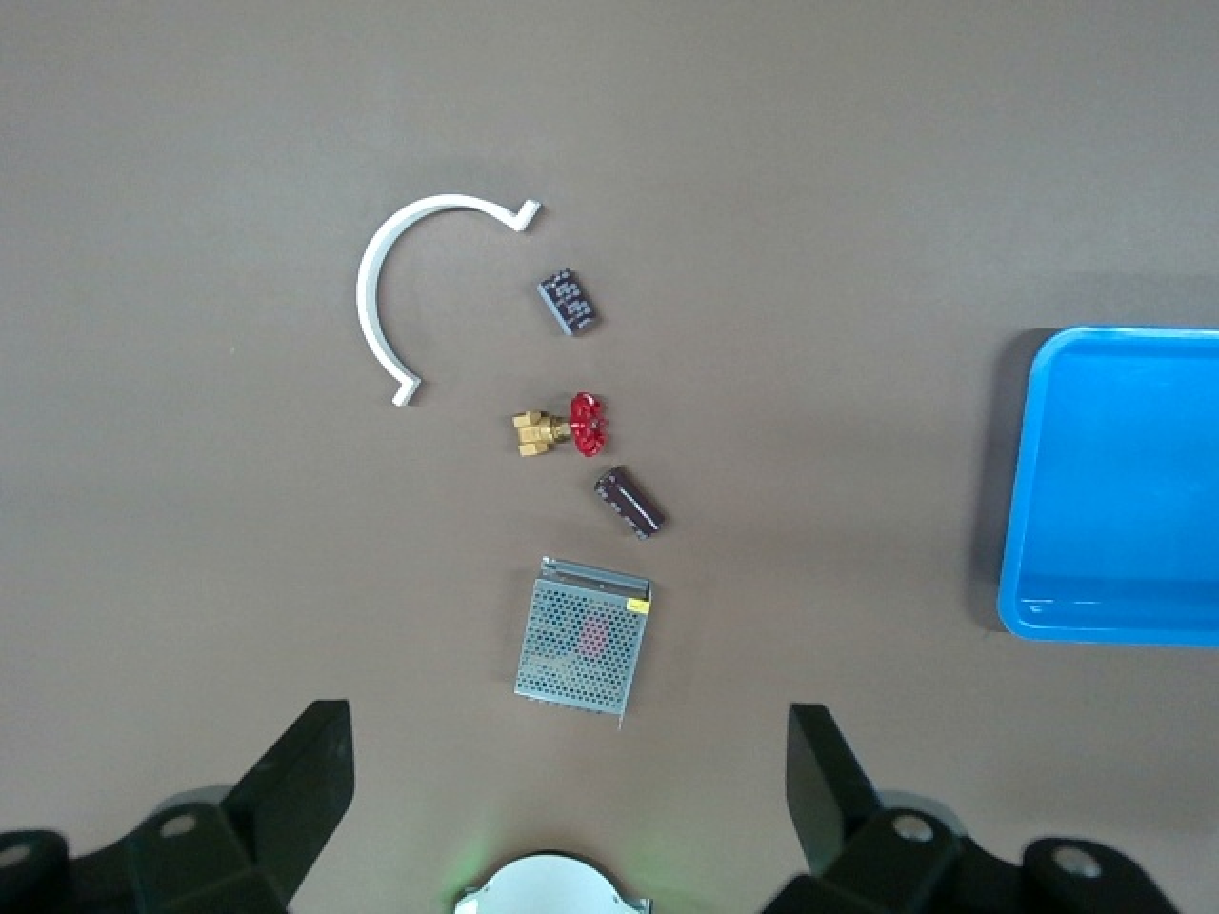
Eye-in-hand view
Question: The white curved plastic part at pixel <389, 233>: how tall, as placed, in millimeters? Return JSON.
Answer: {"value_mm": 24}

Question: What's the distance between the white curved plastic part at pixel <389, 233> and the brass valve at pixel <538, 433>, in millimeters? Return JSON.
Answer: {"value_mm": 198}

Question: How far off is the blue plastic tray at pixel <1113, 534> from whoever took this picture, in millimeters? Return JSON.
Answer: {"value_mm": 631}

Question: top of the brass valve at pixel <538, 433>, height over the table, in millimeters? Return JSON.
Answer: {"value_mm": 25}

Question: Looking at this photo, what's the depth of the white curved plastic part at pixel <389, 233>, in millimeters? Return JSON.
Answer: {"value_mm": 587}

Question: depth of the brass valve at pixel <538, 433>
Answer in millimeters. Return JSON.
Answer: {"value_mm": 611}

